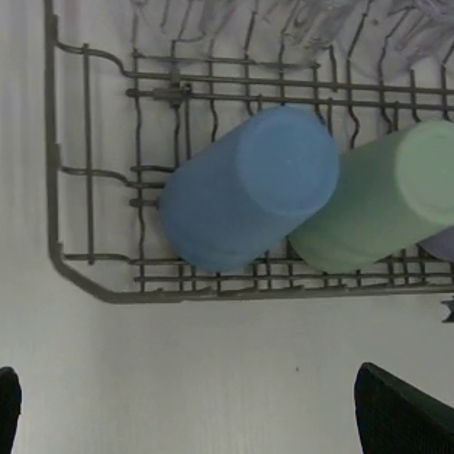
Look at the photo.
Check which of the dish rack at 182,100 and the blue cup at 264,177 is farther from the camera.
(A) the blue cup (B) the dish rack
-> B
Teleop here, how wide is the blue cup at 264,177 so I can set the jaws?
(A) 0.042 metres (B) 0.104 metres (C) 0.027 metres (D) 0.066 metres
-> D
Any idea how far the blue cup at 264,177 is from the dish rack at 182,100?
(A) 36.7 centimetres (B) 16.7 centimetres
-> B
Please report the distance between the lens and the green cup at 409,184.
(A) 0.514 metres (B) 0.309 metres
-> B
